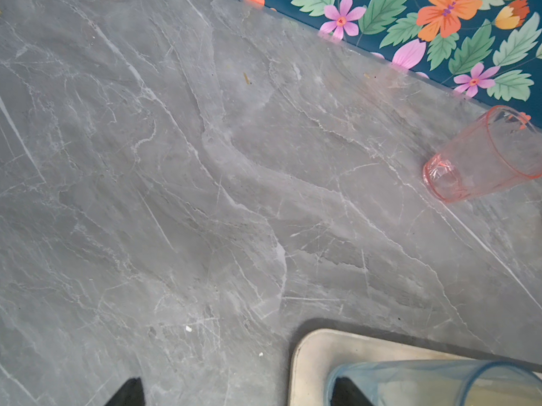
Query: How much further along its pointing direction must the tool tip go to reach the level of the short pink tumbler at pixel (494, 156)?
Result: Roughly 0.231 metres ahead of the tips.
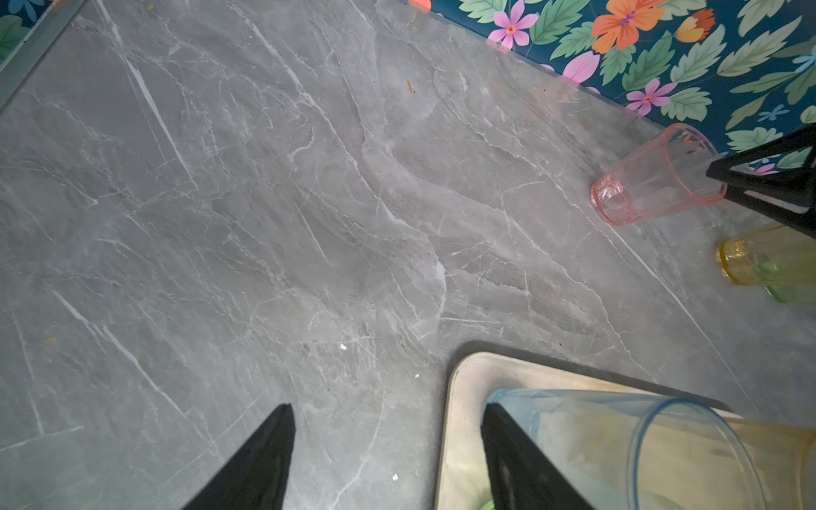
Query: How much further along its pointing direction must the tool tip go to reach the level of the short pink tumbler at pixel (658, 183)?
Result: Roughly 0.226 metres ahead of the tips.
